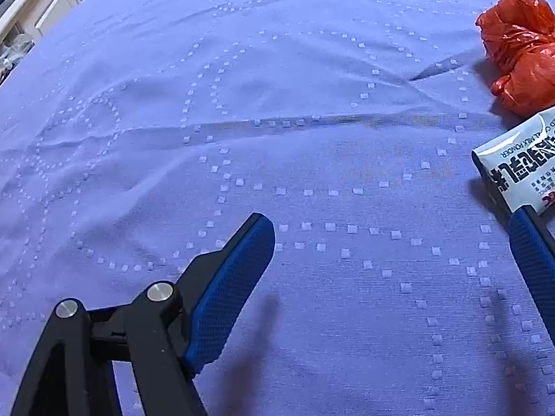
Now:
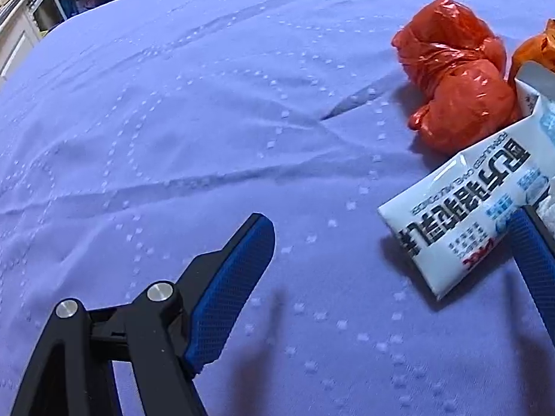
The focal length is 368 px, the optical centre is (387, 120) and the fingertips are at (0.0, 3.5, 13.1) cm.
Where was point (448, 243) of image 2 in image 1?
[531, 182]
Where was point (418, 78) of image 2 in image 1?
[499, 53]
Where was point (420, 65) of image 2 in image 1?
[503, 42]
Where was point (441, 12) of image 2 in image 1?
[523, 0]
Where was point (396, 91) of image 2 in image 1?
[474, 64]
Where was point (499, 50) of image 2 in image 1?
out of view
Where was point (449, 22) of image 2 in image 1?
[530, 9]
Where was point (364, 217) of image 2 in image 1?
[454, 162]
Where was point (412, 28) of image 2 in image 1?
[498, 11]
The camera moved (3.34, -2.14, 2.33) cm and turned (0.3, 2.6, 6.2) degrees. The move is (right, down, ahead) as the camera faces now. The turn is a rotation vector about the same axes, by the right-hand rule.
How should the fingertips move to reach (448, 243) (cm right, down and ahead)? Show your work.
Match in image 1: (531, 182)
Lens distortion: small
Corrected for the turn = (531, 182) rotated by (-0.3, -2.6, -6.2) degrees = (518, 168)
Parallax in y = 168 - 243 = -75 px
Pixels from centre = 168 - 120 = 48 px
Depth = (focal length * move down - pixels from centre * move ahead) / parallax = (368 * (-2.14) - 48 * 2.33) / (-75) = (-787.52 - 111.84) / (-75) = -899.36 / (-75) = 12.0 cm
Right of the camera ~ 2.1 cm
Down from the camera ~ 4.2 cm
From the fingertips = (right, down, depth) - fingertips = (2.1, 4.2, 12.0) - (0.0, 3.5, 13.1) = (2.1, 0.7, -1.1) cm
Between the fingers? maybe
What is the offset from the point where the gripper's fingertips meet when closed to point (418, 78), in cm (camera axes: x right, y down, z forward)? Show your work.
Match in image 1: (499, 53)
Lens distortion: too large to triangulate
Estimated depth ~ 17.0 cm
Right of the camera = (x - centre x) * depth / focal length = (418 - 387) * 17.0 / 368 = 1.4 cm
Down from the camera = (y - centre y) * depth / focal length = (78 - 120) * 17.0 / 368 = -1.9 cm
From the fingertips = (right, down, depth) - fingertips = (1.4, -1.9, 17.0) - (0.0, 3.5, 13.1) = (1.4, -5.4, 3.9) cm
Between the fingers? no
